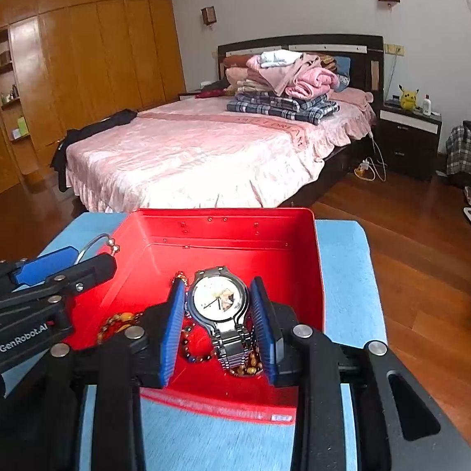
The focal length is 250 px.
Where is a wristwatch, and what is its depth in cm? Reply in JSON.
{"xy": [218, 298], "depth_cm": 11.1}
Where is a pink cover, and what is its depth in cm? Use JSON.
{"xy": [314, 82], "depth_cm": 103.3}
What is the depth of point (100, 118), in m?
2.795
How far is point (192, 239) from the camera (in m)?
0.363
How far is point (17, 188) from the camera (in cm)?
263.7
